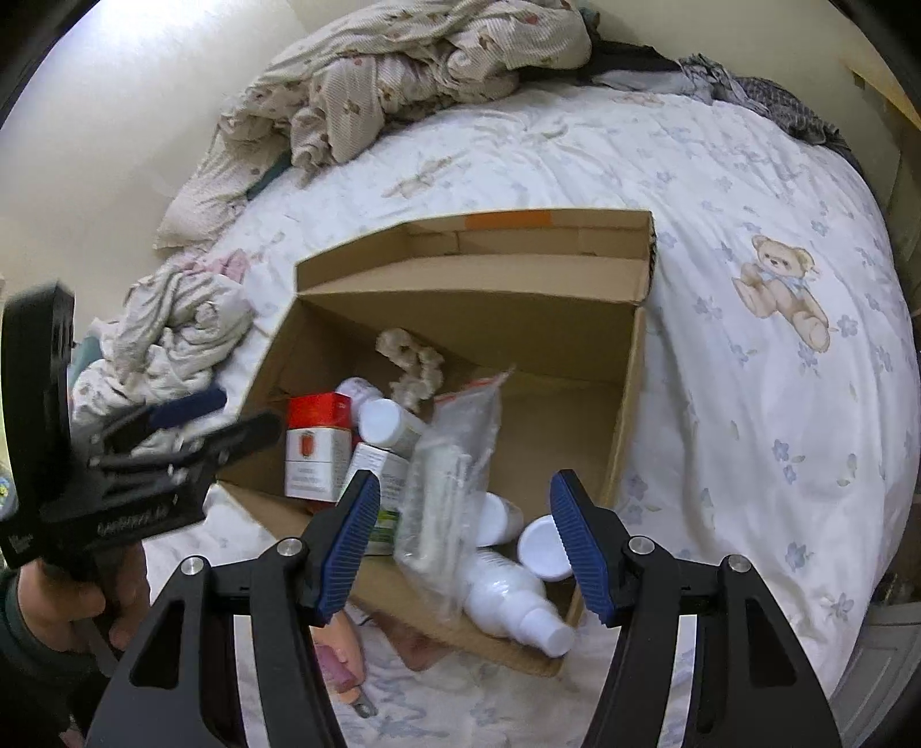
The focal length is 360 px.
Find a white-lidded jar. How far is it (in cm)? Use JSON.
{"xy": [388, 427], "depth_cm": 23.7}
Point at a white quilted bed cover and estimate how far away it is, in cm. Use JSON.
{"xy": [765, 424], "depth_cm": 17.5}
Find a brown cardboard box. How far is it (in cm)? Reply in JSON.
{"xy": [541, 292], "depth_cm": 18.4}
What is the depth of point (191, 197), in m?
0.91
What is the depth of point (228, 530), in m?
0.32
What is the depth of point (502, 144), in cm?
51.3
